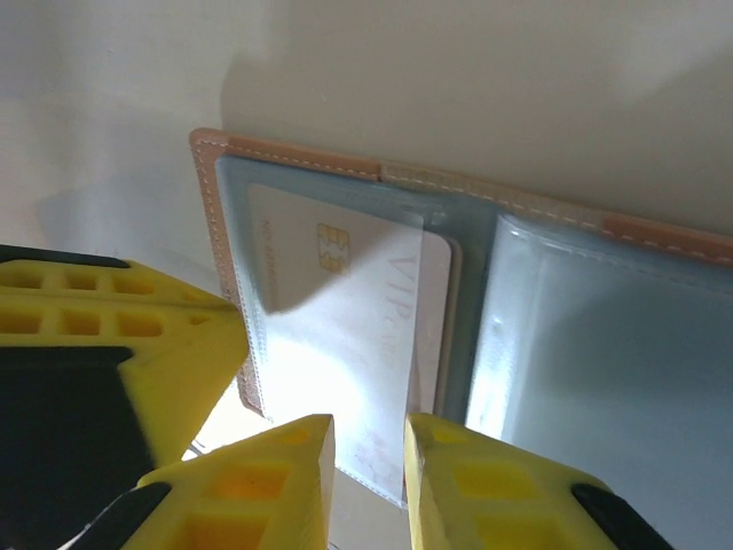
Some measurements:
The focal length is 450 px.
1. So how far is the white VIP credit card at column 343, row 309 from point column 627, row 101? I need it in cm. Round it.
around 7 cm
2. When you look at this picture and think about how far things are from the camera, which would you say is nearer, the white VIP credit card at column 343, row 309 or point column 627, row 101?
point column 627, row 101
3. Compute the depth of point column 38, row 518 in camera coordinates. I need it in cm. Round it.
around 9 cm
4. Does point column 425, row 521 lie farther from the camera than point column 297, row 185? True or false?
false
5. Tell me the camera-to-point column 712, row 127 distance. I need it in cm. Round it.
around 6 cm
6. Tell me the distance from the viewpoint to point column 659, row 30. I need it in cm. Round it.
around 6 cm
